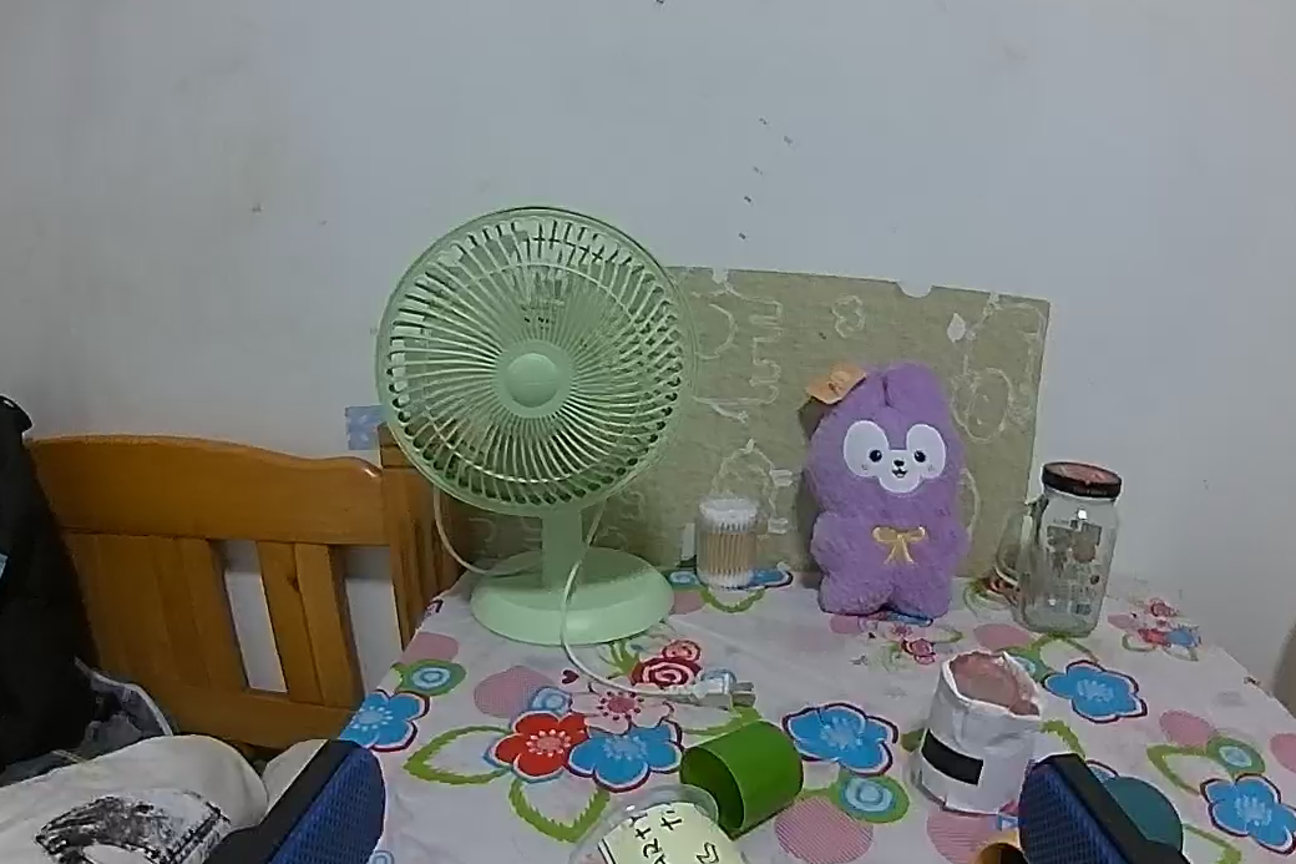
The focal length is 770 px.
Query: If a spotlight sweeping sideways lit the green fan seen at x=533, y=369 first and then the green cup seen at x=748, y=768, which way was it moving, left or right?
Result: Right
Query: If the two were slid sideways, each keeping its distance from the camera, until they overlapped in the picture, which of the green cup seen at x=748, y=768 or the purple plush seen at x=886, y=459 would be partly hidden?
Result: The purple plush
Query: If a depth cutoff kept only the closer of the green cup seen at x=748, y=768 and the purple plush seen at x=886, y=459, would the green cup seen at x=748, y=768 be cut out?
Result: No
